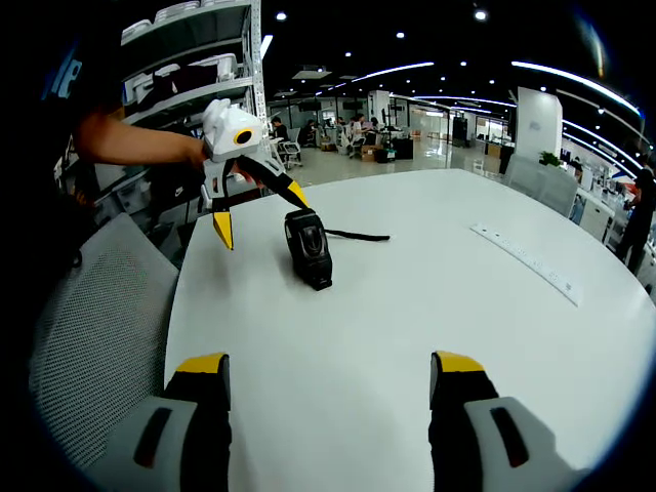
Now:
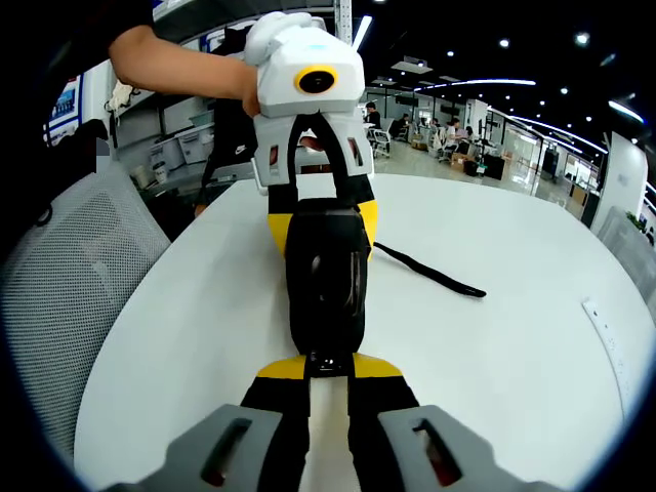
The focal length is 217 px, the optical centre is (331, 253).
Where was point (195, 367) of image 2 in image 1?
[253, 315]
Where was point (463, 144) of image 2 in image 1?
[370, 135]
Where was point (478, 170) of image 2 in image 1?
[388, 156]
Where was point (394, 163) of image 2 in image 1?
[308, 170]
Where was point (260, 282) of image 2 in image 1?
[266, 266]
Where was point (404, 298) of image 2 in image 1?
[345, 250]
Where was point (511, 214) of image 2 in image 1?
[409, 189]
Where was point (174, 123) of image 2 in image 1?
[106, 177]
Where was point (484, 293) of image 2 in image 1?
[389, 236]
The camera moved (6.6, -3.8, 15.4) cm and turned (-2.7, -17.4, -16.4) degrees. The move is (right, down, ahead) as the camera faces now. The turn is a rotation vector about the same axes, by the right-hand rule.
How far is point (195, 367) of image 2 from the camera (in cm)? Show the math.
Same point in image 1: (253, 315)
Lens distortion: too large to triangulate
Estimated depth ≈ 12.0 cm
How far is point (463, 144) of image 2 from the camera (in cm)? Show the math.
Same point in image 1: (370, 135)
Lens distortion: too large to triangulate
Estimated depth ≈ 351.3 cm
